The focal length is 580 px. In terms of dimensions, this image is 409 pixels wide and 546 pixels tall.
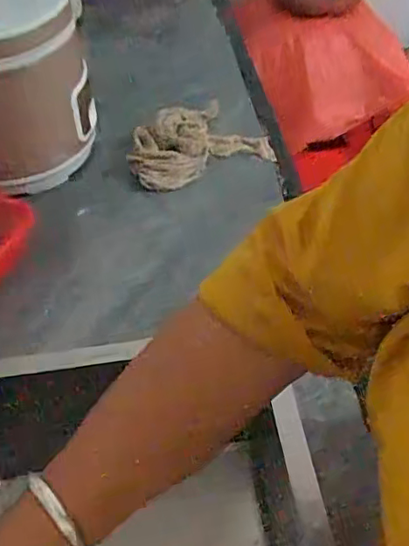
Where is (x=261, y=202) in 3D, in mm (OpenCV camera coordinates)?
(86, -105, 876)

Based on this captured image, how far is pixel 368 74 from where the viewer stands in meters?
1.450

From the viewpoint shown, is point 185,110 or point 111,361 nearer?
point 111,361

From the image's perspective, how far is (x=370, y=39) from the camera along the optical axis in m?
1.415

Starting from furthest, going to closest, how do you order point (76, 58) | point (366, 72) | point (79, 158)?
point (366, 72) → point (79, 158) → point (76, 58)

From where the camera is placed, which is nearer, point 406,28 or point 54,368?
point 54,368

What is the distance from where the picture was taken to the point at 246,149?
85.1cm

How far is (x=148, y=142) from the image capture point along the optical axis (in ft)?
2.668

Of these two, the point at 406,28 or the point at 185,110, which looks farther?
the point at 406,28

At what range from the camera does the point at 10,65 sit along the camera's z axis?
0.665 m

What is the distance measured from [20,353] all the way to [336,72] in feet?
3.471

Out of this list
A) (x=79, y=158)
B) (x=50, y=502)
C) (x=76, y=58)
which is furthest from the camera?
(x=79, y=158)

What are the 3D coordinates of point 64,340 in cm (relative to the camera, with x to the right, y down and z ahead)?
(-14.7, 7.2, 61.7)

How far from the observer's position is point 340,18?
1297 mm

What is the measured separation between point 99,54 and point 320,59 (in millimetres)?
681

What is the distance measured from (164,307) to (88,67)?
0.328 meters

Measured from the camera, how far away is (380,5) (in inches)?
54.39

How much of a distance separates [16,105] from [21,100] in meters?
0.013

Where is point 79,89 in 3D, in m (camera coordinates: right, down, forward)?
(-0.158, -0.233, 0.768)

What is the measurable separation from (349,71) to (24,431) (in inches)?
45.20

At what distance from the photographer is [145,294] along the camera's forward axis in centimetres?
66.2

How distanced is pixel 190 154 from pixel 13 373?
39.0cm

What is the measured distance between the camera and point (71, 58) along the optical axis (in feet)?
2.376
